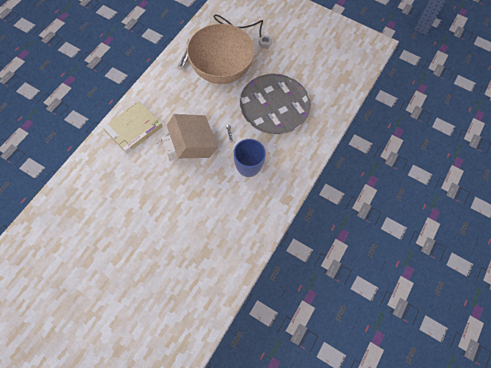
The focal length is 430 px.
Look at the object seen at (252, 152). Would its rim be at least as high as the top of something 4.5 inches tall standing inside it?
No.

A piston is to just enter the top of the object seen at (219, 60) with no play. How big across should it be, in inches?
6.5

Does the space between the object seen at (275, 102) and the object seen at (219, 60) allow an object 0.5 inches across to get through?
Yes.

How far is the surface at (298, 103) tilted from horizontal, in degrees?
0

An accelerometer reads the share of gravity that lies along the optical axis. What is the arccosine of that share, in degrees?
24

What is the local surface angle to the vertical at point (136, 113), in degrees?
90

